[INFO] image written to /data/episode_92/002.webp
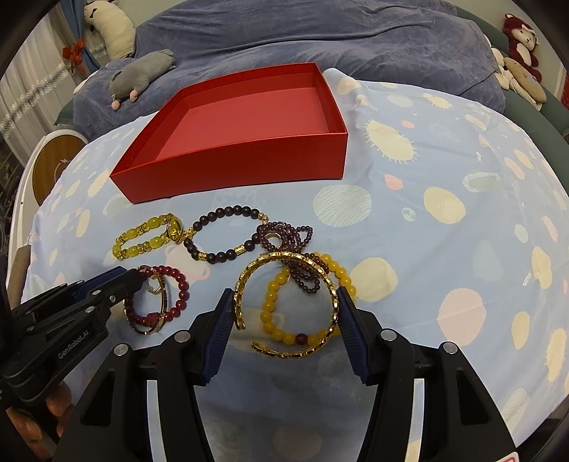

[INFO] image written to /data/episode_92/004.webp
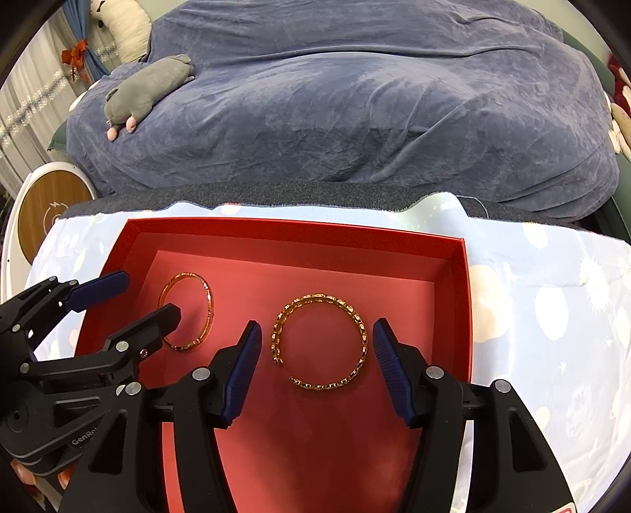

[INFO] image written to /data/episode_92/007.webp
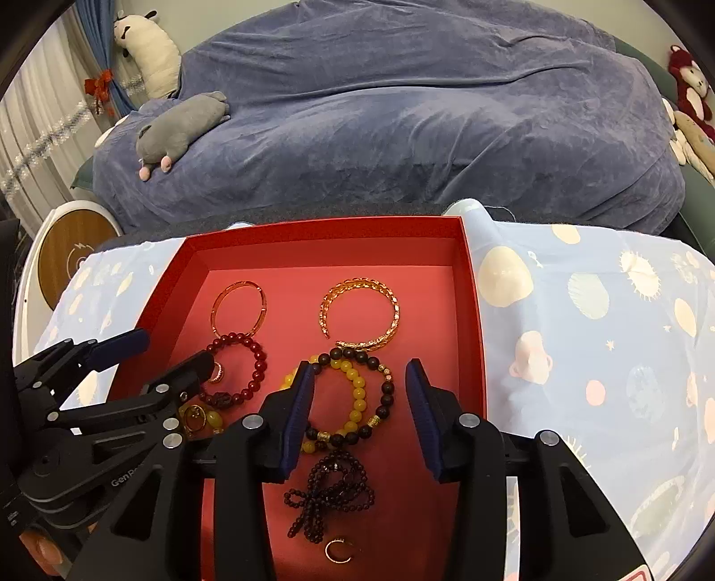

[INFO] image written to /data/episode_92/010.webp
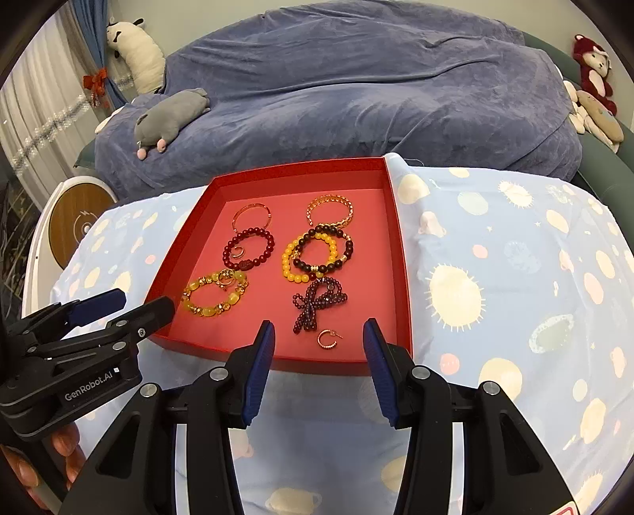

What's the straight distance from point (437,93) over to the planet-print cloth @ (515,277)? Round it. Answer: approximately 0.90 m
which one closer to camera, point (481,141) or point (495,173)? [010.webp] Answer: point (495,173)
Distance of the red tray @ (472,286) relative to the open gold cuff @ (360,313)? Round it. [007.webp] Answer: approximately 0.09 m
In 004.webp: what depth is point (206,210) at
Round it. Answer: approximately 0.22 m
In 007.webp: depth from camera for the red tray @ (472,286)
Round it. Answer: approximately 0.14 m
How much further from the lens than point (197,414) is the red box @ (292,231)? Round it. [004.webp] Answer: approximately 0.09 m
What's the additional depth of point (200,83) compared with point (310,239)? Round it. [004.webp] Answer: approximately 0.51 m
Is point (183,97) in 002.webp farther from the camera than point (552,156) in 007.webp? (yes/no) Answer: no
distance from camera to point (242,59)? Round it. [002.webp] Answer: approximately 0.66 m
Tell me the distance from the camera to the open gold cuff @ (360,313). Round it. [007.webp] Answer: approximately 0.20 m
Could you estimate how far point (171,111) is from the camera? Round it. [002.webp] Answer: approximately 0.27 m
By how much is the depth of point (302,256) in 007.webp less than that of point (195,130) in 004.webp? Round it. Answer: 0.34 m
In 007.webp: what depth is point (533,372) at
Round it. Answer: approximately 0.13 m
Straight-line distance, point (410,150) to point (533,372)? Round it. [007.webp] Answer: approximately 0.59 m
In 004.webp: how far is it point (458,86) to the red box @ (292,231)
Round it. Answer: approximately 0.66 m
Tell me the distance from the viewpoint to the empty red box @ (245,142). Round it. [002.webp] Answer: approximately 0.16 m
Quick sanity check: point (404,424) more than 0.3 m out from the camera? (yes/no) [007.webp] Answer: no
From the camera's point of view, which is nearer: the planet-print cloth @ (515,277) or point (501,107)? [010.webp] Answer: the planet-print cloth @ (515,277)
